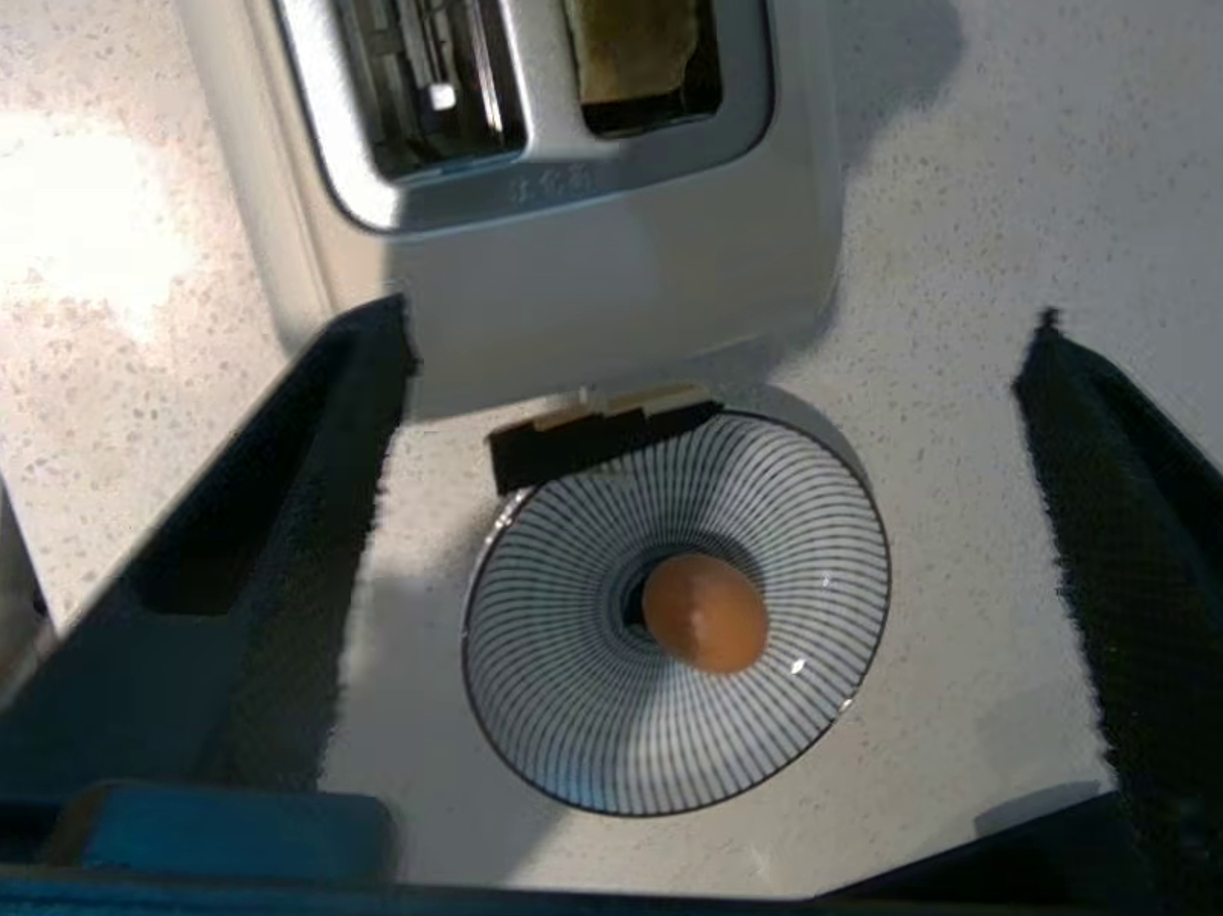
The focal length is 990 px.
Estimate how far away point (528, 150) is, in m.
0.190
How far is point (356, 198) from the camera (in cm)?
18.2
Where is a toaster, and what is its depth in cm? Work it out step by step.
Position in the image: (601, 237)
Edges: (221, 137), (828, 80)
Span in pixels = √((828 − 221)² + (137 − 80)²) = 610 px
True span ≈ 11.7 cm
Distance from the camera = focal length × true span / span in pixels = 990 × 11.7 / 610 = 19.0 cm
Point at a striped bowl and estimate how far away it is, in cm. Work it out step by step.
Position in the image: (636, 735)
Edges: (473, 705), (884, 542)
Span in pixels = √((884 − 473)² + (705 − 542)²) = 442 px
True span ≈ 18.0 cm
Distance from the camera = focal length × true span / span in pixels = 990 × 18.0 / 442 = 40.3 cm
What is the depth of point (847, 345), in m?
0.415
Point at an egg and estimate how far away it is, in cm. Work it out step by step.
Position in the image: (703, 605)
Edges: (645, 582), (764, 642)
Span in pixels = √((764 − 645)² + (642 − 582)²) = 133 px
True span ≈ 5.2 cm
Distance from the camera = focal length × true span / span in pixels = 990 × 5.2 / 133 = 38.7 cm
